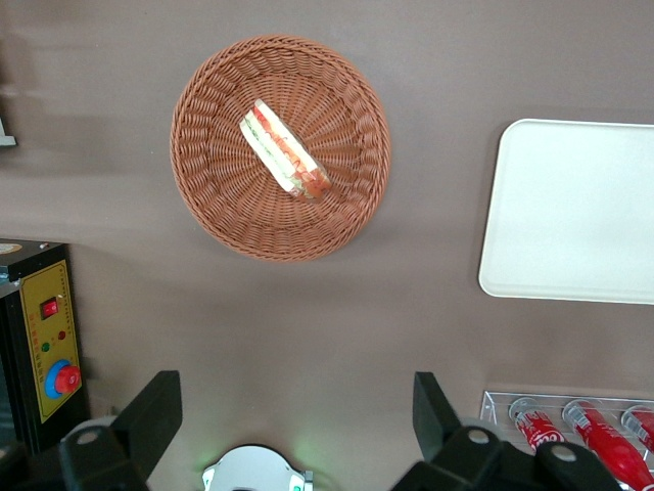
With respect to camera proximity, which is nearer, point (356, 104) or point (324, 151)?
point (356, 104)

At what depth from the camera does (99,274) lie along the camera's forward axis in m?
0.635

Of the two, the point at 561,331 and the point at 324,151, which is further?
the point at 561,331

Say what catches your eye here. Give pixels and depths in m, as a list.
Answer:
- basket (215, 209): 0.570 m

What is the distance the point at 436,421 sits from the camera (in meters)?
0.115

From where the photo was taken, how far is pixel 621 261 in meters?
0.605

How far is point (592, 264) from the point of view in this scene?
0.607 metres

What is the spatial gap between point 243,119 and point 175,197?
16.7 centimetres

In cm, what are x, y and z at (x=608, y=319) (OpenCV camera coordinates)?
(44.9, 11.1, 63.4)

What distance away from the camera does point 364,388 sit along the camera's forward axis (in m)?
0.681

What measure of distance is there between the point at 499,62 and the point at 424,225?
0.242 meters

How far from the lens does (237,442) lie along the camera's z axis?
28.37 inches

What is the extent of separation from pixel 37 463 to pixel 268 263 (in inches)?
20.54

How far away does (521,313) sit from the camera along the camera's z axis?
25.00 inches

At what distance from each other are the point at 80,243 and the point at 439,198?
22.11 inches

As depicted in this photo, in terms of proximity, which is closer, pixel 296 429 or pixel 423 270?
pixel 423 270

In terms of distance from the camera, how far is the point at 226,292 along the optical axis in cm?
63.7

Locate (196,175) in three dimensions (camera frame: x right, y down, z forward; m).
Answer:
(-0.188, -0.106, 0.559)
